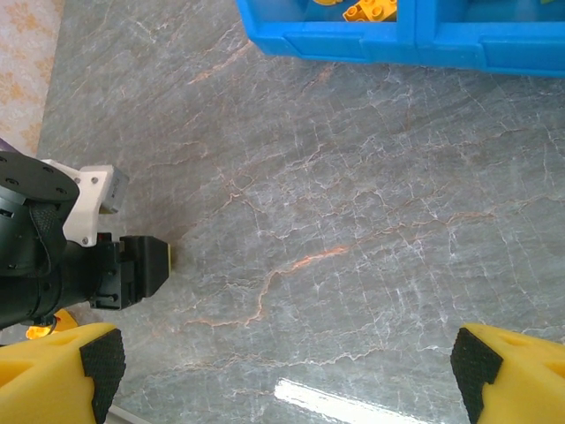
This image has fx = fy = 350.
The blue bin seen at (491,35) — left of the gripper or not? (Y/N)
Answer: N
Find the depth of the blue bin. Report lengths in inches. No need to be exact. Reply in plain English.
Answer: The camera is 8 inches from the blue bin.
